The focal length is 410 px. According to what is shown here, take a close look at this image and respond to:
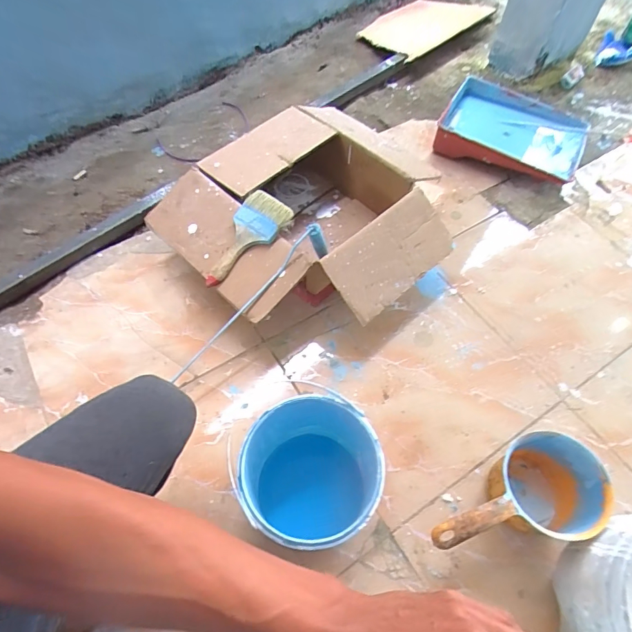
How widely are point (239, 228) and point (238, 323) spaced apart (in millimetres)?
187

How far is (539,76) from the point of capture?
1.21 m

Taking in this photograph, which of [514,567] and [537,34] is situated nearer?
[514,567]

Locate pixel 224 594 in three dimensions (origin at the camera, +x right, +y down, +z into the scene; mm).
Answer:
(-55, 167, 245)

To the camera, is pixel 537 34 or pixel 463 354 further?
pixel 537 34

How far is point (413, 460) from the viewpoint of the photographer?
692 mm

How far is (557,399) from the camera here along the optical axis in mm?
744

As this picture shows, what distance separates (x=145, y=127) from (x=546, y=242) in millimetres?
1072

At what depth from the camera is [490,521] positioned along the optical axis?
0.53 meters

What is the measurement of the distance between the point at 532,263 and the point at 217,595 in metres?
0.89

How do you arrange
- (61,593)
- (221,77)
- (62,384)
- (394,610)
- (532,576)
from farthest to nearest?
1. (221,77)
2. (62,384)
3. (532,576)
4. (394,610)
5. (61,593)

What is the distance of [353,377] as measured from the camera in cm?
77.2

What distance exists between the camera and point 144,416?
47.1 cm

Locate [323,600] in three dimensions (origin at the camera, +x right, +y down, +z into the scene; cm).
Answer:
(0.5, 18.4, 26.3)

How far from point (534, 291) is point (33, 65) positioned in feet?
3.78

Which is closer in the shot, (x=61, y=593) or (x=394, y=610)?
(x=61, y=593)

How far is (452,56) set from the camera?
1.29 metres

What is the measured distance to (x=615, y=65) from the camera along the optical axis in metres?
1.28

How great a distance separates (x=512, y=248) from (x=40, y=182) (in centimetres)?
115.7

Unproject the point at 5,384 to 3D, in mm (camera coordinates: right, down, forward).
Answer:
(-579, 128, 760)

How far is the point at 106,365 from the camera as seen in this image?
78.6 centimetres

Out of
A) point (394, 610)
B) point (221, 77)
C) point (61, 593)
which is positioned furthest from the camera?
point (221, 77)

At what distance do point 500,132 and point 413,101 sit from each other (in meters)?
0.28
